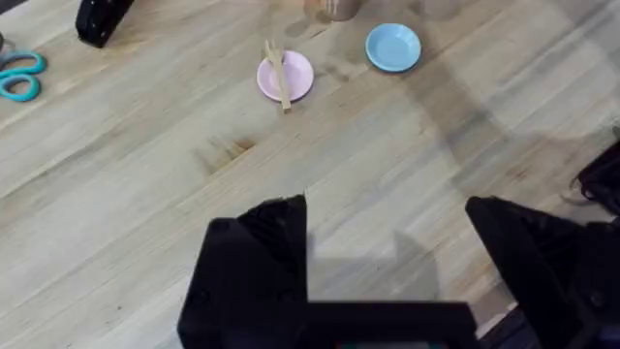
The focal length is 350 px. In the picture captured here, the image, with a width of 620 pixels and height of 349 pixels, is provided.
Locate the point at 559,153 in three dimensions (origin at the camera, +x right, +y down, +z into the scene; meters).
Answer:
(0.340, -0.033, 0.475)

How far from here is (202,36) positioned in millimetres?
524

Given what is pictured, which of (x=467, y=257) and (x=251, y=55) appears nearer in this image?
(x=467, y=257)

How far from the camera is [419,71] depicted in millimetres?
509

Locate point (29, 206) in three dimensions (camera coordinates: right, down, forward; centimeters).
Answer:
(-35.9, 3.6, 45.6)

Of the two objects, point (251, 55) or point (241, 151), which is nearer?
point (241, 151)

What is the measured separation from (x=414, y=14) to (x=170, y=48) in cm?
36.7

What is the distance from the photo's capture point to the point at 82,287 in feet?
1.407

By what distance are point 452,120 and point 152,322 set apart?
18.29 inches

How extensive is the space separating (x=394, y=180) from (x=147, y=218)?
1.061 ft

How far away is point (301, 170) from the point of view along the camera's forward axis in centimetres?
46.9

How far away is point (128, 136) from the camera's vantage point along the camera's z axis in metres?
0.482

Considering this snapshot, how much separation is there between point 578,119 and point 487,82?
0.132m

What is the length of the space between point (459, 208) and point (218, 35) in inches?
16.51

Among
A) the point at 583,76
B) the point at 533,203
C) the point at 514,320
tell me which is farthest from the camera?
the point at 583,76

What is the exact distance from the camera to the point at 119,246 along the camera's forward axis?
44.2cm

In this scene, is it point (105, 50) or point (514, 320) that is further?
point (105, 50)

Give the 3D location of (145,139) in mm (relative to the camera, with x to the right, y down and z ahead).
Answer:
(-220, -53, 480)

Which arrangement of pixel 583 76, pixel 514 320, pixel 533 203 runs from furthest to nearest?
pixel 583 76 > pixel 533 203 > pixel 514 320

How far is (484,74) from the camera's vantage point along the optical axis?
1.664 ft

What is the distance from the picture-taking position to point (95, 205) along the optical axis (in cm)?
45.6

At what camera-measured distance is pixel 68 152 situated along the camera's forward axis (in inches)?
18.70

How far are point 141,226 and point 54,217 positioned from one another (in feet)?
0.373
